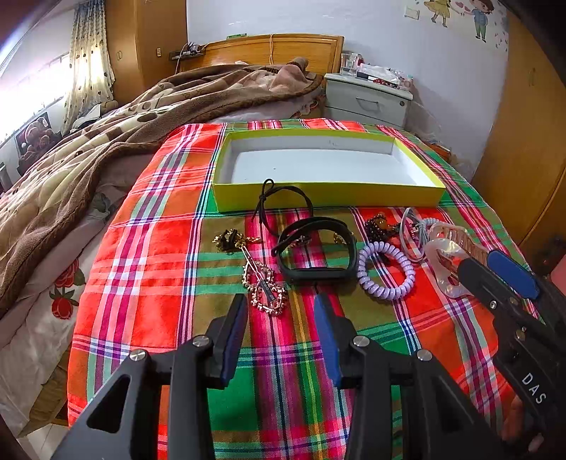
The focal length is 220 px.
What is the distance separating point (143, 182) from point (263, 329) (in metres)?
0.262

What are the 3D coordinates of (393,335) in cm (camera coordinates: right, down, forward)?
(8.2, 6.6, 13.2)

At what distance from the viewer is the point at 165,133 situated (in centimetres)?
43.8

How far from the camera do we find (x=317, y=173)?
0.263 m

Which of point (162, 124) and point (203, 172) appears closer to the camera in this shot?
point (203, 172)

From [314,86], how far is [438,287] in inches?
35.42

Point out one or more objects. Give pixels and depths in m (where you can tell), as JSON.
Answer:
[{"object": "yellow-green box", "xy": [327, 198], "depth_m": 0.211}, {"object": "black cord", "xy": [279, 198]}, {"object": "plaid cloth", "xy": [148, 268], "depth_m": 0.166}]

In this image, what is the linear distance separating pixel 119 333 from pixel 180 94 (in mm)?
1091

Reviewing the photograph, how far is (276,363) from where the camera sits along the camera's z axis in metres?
0.122

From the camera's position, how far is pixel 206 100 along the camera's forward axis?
1.676 feet

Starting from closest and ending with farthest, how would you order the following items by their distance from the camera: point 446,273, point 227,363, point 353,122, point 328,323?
1. point 227,363
2. point 328,323
3. point 446,273
4. point 353,122

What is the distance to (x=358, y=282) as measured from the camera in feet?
0.517

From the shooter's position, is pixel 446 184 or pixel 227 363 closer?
pixel 227 363

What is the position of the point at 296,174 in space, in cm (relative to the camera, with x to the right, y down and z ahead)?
(2.0, -8.6, 26.1)

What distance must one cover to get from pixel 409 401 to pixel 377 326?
0.088 m

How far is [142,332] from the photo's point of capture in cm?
12.8

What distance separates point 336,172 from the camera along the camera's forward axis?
268 millimetres

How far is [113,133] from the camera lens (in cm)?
55.0
